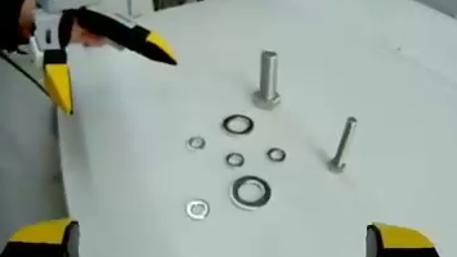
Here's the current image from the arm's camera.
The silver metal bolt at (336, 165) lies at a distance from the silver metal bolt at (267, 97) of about 11.6 cm.
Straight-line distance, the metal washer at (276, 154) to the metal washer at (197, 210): 9.5 cm.
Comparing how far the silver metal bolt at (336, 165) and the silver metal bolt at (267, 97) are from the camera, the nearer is the silver metal bolt at (336, 165).
